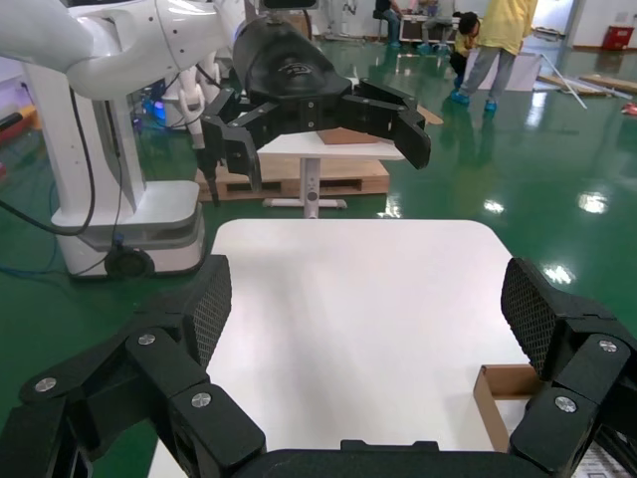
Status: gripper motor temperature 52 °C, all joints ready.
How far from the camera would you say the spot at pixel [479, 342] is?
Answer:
around 62.3cm
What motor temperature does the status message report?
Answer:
52 °C
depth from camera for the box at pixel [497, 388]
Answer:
around 53.5cm
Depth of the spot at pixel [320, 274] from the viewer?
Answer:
around 78.6cm
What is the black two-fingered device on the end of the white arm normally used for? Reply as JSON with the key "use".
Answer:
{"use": "gripping and picking up objects"}
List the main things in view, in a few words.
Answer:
White table, black grippers, white robot arm, open cardboard box, wooden pallet, people, green floor
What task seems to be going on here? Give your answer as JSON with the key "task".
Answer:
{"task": "unclear; an open gripper is held over a mostly empty white table, holding nothing"}
